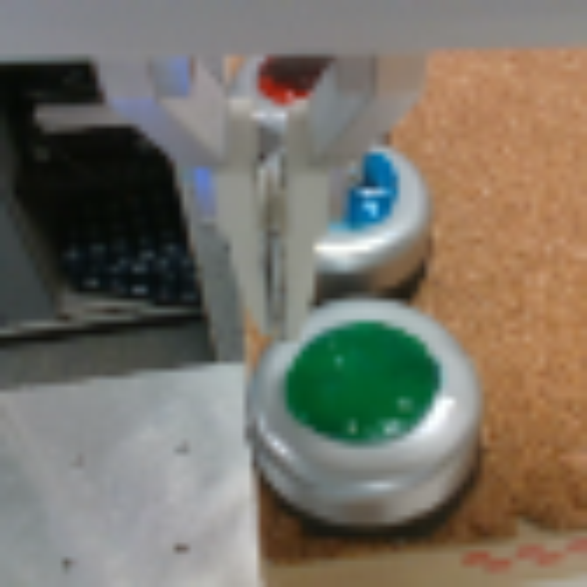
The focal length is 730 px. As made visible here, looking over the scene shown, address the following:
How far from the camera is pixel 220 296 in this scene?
1.458 metres

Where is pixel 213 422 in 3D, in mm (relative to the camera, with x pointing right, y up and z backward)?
(-89, -131, -751)

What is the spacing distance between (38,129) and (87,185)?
15.5cm

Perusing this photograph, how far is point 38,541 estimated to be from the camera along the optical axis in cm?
68.2

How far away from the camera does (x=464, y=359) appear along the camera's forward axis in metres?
0.219

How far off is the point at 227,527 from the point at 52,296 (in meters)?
1.195

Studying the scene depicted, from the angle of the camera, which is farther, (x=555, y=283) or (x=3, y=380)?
(x=3, y=380)

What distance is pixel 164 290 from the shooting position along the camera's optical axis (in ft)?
5.896

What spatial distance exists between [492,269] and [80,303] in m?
1.645

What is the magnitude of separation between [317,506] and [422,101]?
22.4cm

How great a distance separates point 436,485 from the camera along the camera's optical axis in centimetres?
20.4

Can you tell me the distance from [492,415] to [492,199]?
107 millimetres

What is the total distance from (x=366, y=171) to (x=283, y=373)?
0.285ft

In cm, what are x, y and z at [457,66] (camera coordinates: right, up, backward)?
(8.0, 11.6, -37.6)

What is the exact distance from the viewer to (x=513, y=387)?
0.250m

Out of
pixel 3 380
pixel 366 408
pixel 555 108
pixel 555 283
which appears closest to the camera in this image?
pixel 366 408

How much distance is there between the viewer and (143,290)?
1798 mm

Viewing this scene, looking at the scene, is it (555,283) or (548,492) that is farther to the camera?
(555,283)

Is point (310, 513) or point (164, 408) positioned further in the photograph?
point (164, 408)

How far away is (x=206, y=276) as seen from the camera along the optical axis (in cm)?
141.1

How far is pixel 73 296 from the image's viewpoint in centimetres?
182.3

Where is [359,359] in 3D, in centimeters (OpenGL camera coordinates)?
(1.7, -1.9, -21.1)

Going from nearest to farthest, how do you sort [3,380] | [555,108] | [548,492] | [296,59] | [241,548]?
[548,492] → [296,59] → [555,108] → [241,548] → [3,380]
